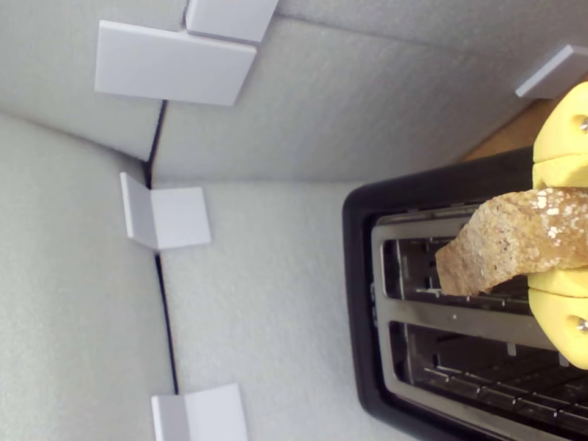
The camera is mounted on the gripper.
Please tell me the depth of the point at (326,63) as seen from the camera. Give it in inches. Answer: 17.1
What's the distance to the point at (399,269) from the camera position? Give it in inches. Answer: 17.2
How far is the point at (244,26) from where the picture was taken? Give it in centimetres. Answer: 37.0
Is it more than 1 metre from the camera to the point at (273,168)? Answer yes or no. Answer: no
